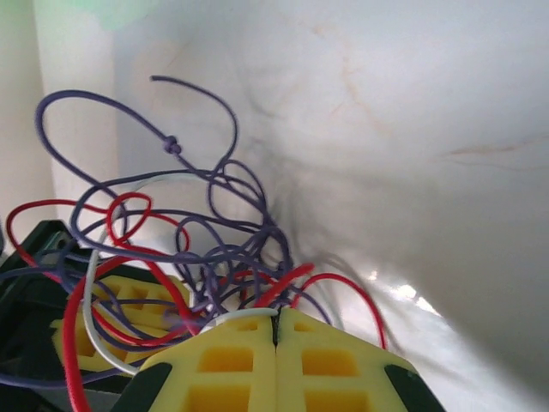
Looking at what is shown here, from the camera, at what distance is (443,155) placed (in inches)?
3.42

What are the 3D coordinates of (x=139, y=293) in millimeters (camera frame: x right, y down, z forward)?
(-57, 38, 144)

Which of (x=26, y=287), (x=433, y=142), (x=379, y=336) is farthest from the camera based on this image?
(x=26, y=287)

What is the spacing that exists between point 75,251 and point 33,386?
7.0cm

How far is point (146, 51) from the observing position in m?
0.218

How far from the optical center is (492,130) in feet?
0.255

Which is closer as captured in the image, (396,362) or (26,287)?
(396,362)

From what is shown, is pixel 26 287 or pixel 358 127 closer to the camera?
pixel 358 127

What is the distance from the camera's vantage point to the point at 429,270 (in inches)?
3.69

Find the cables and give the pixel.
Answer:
(214,240)

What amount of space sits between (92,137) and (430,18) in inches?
13.65

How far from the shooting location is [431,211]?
91 millimetres

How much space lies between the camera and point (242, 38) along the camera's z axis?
142 millimetres

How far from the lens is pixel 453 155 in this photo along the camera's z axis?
0.279ft

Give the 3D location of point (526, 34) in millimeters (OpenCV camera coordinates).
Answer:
(54, -36, 71)

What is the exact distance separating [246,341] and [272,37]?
4.31 inches

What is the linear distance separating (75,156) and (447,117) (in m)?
0.447

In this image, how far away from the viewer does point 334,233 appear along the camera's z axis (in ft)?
0.387
